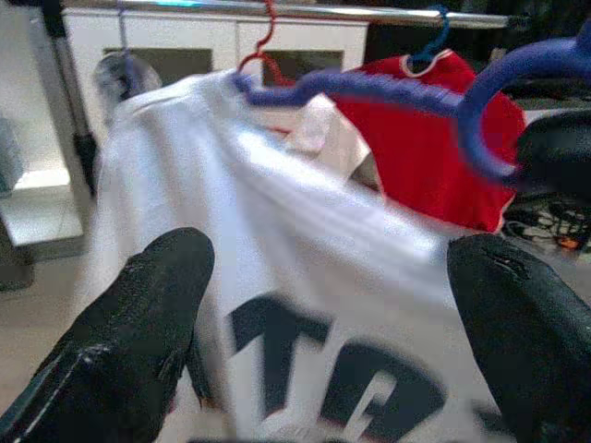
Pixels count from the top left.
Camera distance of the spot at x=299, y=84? Roughly 158 mm.
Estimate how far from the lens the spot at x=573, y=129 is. 110 mm.
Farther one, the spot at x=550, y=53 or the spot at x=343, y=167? The spot at x=343, y=167 is the more distant one.
